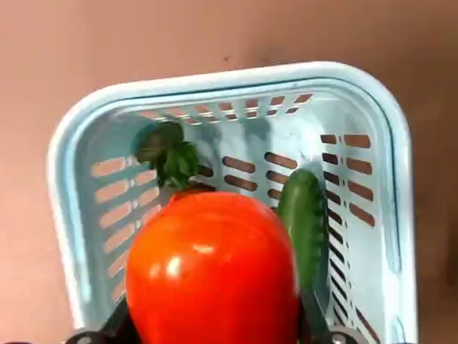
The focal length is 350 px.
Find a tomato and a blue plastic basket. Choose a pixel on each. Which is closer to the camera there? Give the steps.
Tomato: at (212, 299), depth ≈ 11.4 cm
Blue plastic basket: at (323, 116), depth ≈ 28.1 cm
Depths: 11.4 < 28.1
Answer: tomato
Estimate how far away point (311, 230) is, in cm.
30.1
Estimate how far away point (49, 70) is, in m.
0.329
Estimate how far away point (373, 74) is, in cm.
32.6
